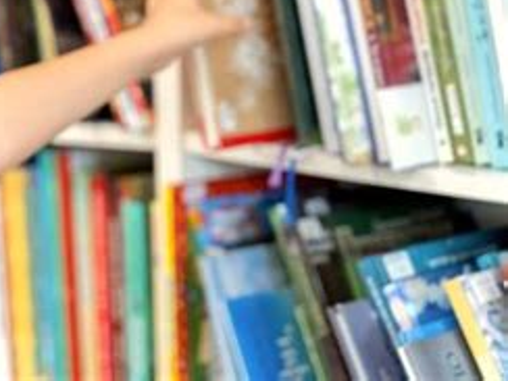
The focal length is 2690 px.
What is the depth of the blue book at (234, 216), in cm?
226.0
